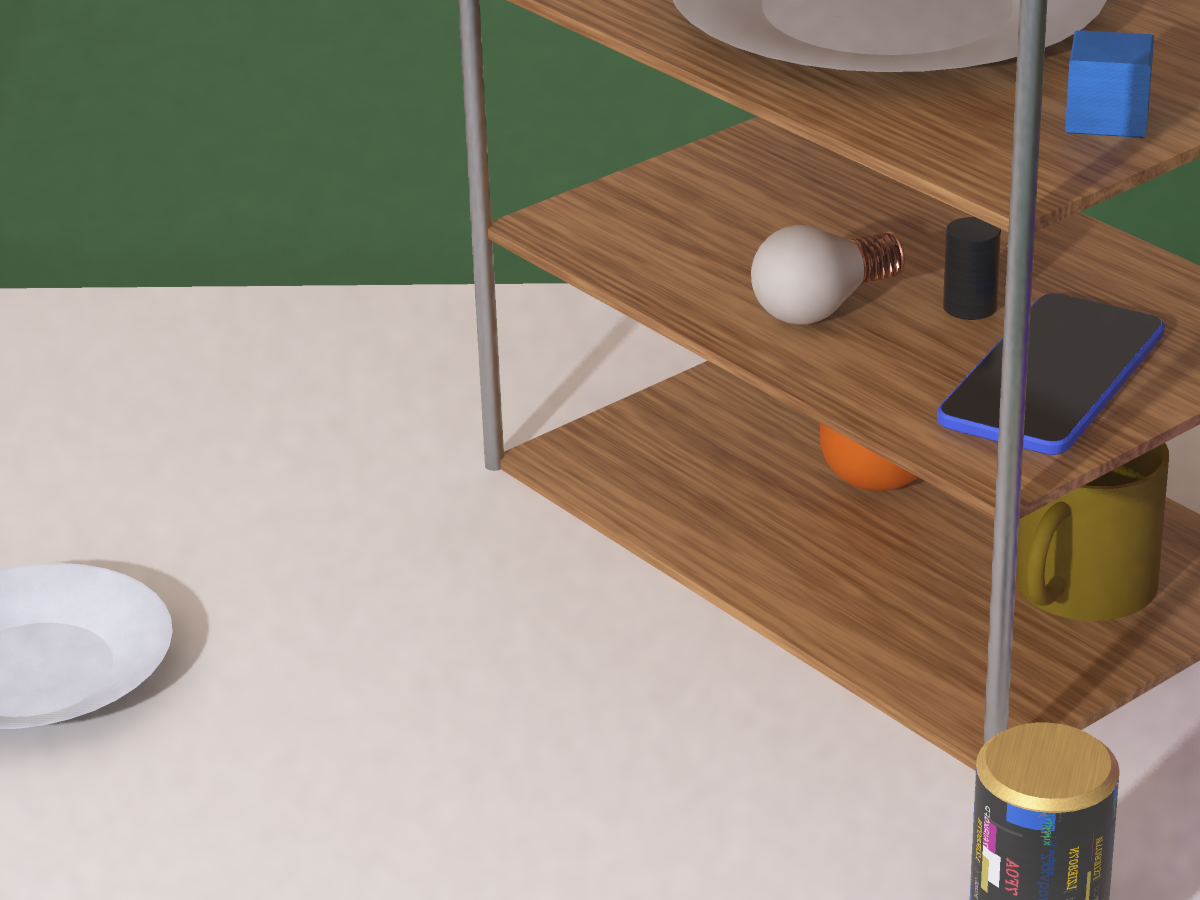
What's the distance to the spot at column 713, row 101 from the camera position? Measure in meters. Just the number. 4.32
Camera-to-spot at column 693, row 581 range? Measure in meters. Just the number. 1.71
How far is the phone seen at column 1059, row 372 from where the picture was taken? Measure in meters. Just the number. 1.57
